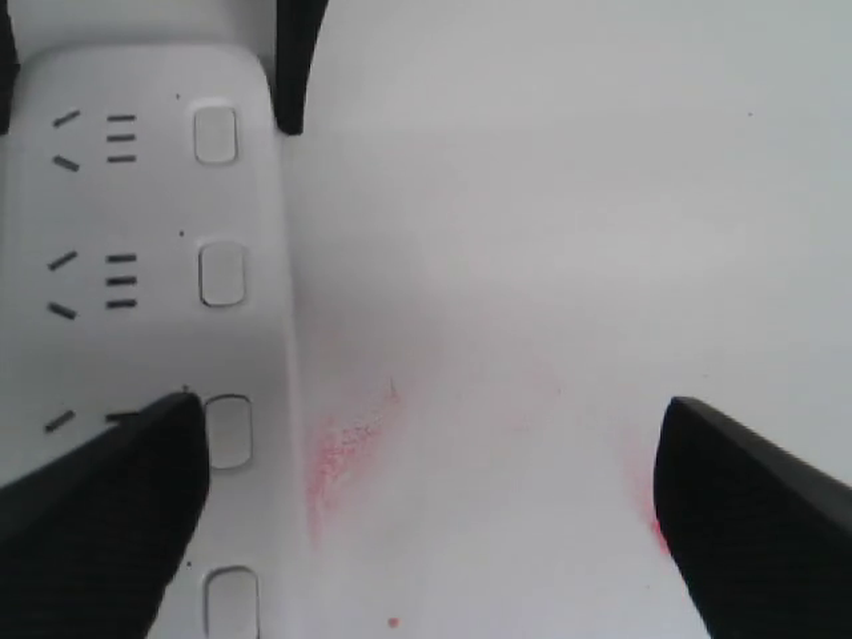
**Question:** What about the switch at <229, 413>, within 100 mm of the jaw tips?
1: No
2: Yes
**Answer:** 2

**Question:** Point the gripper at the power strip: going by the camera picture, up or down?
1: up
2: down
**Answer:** 1

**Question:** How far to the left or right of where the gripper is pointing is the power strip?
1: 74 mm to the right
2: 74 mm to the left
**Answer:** 2

